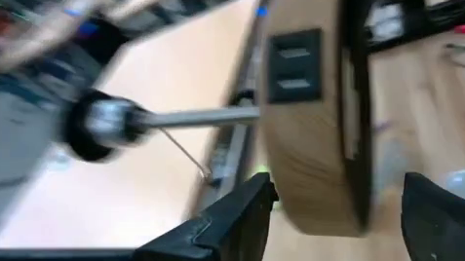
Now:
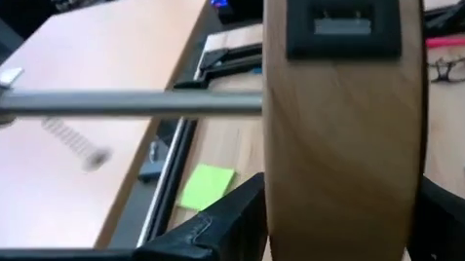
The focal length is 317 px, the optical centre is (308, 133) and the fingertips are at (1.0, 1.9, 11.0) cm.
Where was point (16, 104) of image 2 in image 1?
[144, 122]
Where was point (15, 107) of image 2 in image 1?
[145, 123]
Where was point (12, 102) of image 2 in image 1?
[142, 120]
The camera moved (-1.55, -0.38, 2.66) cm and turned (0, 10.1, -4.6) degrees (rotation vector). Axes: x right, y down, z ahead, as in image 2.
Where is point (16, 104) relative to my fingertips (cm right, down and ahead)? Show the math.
Match in image 1: (144, 122)
Lens distortion: too large to triangulate
Depth by eye: about 12.7 cm
Right of the camera: about -11.9 cm
Down from the camera: about -1.2 cm
From the fingertips = (right, down, depth) - fingertips = (-11.9, -1.2, 12.7) - (1.0, 1.9, 11.0) = (-12.9, -3.1, 1.7) cm
Is that point where the fingertips would close? no
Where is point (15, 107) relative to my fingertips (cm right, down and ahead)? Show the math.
Match in image 1: (145, 123)
Lens distortion: too large to triangulate
Depth by eye: about 12.7 cm
Right of the camera: about -11.9 cm
Down from the camera: about -1.1 cm
From the fingertips = (right, down, depth) - fingertips = (-11.9, -1.1, 12.7) - (1.0, 1.9, 11.0) = (-12.9, -3.0, 1.7) cm
Is that point where the fingertips would close? no
